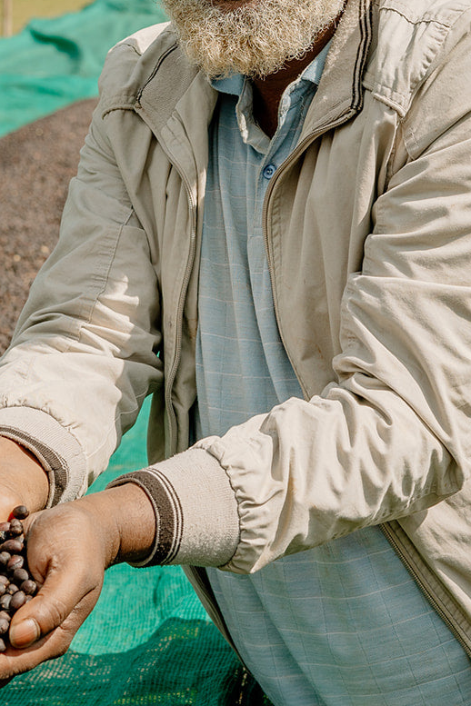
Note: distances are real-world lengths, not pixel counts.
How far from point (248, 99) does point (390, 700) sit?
87cm

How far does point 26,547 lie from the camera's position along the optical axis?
1.47m

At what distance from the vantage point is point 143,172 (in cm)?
172

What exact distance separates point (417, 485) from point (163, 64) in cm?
79

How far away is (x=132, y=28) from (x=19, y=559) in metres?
10.5

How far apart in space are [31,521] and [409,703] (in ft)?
1.84

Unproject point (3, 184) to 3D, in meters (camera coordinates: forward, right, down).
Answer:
(7.06, -1.47, -1.07)

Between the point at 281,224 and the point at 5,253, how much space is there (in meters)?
4.74

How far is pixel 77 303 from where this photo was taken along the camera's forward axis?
173cm

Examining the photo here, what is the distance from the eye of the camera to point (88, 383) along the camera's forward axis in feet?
5.54

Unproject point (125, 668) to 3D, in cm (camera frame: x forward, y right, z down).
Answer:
(242, -23, 66)

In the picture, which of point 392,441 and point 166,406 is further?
point 166,406

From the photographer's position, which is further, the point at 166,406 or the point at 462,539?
the point at 166,406

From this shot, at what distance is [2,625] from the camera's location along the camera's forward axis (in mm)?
1407

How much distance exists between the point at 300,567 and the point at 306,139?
583 millimetres

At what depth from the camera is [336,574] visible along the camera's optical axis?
1555 mm

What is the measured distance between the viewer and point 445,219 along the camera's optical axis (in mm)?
1332

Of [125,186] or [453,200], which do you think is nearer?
[453,200]

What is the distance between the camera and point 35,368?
1.67 meters

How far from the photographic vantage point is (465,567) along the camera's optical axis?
4.78 feet

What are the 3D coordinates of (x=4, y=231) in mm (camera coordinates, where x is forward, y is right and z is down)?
(6384, -1323, -696)
